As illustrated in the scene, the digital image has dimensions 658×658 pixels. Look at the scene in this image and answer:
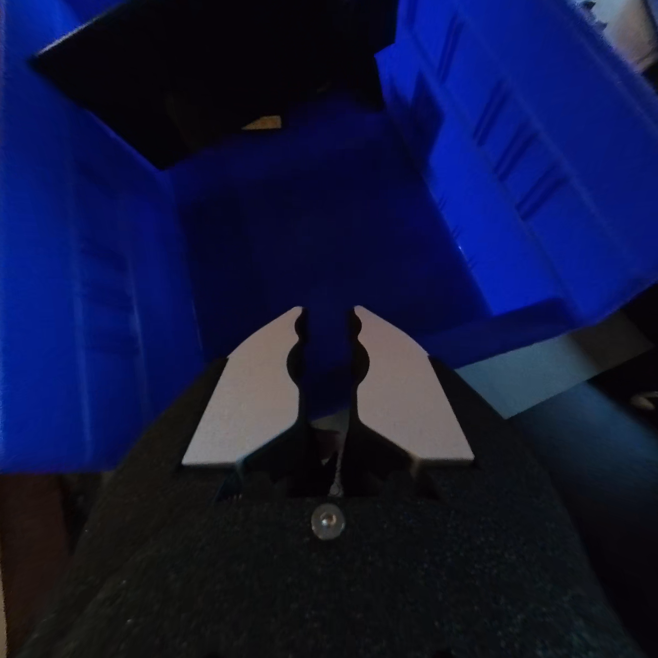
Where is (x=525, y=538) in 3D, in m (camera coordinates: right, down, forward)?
(0.036, 0.038, 0.050)

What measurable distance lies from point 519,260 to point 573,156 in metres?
0.05

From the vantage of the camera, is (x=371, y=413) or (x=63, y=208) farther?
(x=63, y=208)

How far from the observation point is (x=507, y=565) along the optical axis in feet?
0.14

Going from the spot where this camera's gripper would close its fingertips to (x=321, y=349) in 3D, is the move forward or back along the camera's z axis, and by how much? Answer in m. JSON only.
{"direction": "forward", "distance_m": 0.033}

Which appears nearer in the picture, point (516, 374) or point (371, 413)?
point (371, 413)

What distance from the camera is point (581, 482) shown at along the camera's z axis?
0.20m

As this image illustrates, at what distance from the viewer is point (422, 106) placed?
0.17 m

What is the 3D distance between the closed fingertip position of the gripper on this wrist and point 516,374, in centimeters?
11.5

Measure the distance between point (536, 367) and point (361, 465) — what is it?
0.377ft

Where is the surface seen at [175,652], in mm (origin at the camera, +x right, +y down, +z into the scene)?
(-20, 43, 37)

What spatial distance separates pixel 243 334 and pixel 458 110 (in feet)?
0.58

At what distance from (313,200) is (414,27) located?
0.358 feet

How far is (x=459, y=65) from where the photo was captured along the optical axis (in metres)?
0.14

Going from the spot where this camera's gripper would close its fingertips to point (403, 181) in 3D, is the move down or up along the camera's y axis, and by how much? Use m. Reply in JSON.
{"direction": "up", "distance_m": 0.097}

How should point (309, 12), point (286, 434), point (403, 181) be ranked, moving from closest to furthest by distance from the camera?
point (286, 434)
point (309, 12)
point (403, 181)

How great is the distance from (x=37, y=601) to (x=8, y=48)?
0.893ft

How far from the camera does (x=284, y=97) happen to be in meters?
0.19

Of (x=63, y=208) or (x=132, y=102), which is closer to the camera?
(x=63, y=208)

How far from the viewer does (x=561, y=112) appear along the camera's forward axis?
0.10m

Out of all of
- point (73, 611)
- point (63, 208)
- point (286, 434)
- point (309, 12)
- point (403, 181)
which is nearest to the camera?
point (73, 611)

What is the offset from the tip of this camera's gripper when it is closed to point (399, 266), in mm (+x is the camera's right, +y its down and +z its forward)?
(47, -32, 39)

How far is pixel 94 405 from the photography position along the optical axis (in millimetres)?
111

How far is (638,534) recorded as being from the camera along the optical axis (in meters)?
0.20

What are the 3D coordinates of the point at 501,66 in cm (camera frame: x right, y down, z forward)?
(7.3, -11.1, 11.6)

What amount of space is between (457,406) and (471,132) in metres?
0.14

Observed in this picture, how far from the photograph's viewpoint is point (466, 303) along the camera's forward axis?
17.1cm
